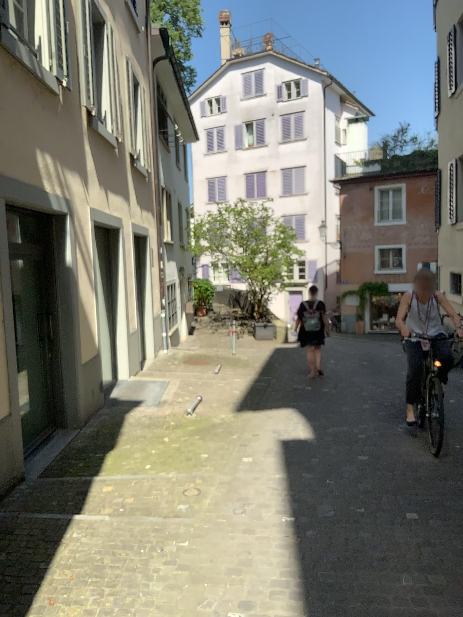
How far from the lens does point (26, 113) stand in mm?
4715

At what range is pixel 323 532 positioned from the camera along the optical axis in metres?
3.14

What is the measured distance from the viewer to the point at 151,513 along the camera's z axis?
11.6 feet

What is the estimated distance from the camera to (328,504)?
359 cm

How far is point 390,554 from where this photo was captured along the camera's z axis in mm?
2873

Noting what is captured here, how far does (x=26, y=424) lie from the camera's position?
4754mm

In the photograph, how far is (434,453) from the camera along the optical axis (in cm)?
466

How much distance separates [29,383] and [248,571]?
2.93 metres

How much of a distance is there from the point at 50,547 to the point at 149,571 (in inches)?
25.5

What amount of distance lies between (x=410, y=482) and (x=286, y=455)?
3.77ft

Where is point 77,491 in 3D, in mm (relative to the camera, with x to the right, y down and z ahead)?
(-1192, 1421, 3992)

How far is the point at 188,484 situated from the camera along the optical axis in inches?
162

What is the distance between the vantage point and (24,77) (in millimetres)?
4711

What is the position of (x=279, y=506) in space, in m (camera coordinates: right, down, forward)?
(0.33, 1.38, 3.58)

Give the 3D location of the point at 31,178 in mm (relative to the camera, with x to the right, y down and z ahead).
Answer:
(-1842, -1176, 4762)
